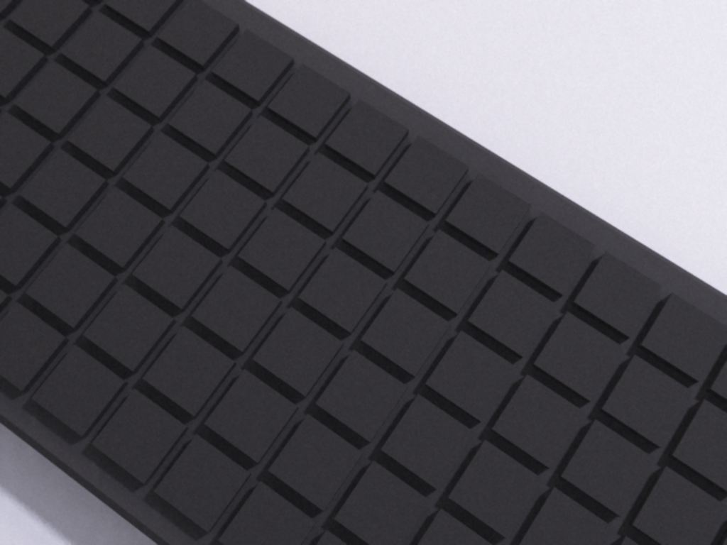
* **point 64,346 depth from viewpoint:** 201 millimeters
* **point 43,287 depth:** 203 millimeters
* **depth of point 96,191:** 210 millimeters
